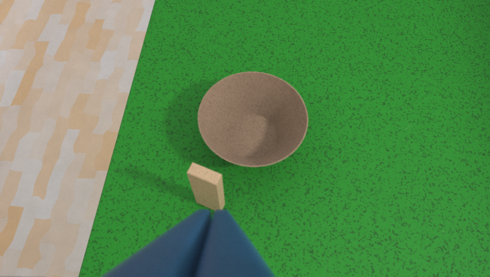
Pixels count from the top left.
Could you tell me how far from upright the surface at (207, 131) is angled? 31°.
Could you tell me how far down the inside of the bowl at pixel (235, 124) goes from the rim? 4.3cm.
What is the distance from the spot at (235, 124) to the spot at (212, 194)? 11.3cm.
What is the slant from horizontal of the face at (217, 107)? 58°.
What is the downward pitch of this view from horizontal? 63°.
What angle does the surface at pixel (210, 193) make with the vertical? 0°.
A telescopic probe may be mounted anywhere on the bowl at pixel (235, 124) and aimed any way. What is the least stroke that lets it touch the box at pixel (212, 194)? 2.7cm.
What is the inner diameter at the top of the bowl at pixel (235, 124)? 10.9cm.
